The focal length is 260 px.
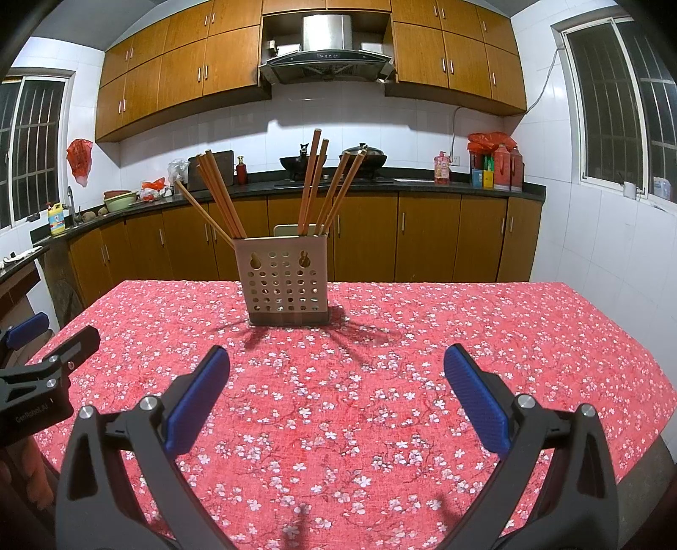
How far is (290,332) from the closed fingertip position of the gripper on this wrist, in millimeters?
263

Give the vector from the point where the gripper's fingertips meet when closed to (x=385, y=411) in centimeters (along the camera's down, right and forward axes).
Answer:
(10.5, 4.9, 11.4)

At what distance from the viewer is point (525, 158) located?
5.022 ft

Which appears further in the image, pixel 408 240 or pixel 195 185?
pixel 195 185

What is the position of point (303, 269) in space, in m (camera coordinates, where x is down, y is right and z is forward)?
(-0.009, -0.047, 0.357)

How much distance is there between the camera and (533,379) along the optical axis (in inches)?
9.78

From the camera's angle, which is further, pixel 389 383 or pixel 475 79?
pixel 475 79

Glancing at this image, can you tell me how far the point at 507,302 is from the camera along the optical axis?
44.3 centimetres

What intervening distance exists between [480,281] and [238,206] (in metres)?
1.677

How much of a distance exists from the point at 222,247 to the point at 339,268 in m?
0.744

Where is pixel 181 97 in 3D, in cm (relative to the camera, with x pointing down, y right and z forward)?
(-125.8, -110.1, 126.4)

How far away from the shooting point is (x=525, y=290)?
0.491m

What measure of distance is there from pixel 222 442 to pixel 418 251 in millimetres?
1530

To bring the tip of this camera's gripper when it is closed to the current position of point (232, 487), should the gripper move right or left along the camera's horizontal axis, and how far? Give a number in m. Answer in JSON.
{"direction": "left", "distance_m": 0.091}

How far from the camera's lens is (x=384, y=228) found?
59.10 inches

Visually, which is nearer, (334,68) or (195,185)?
(334,68)

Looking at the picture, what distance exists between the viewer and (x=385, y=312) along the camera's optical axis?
429 millimetres

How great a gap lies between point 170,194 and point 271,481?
7.460 feet

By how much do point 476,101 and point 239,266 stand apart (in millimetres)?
2123

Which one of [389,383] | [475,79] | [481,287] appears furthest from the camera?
[475,79]

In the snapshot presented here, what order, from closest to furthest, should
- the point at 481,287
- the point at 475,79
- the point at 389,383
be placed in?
the point at 389,383, the point at 481,287, the point at 475,79

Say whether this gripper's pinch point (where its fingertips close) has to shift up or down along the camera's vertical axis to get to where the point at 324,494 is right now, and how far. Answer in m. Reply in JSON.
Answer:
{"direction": "down", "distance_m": 0.143}

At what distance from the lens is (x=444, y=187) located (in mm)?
1428

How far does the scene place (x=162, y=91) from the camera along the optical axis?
1212 mm

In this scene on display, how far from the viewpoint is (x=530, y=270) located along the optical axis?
5.377ft

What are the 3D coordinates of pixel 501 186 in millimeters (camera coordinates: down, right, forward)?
(-673, 1230, 1589)

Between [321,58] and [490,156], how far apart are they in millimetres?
1455
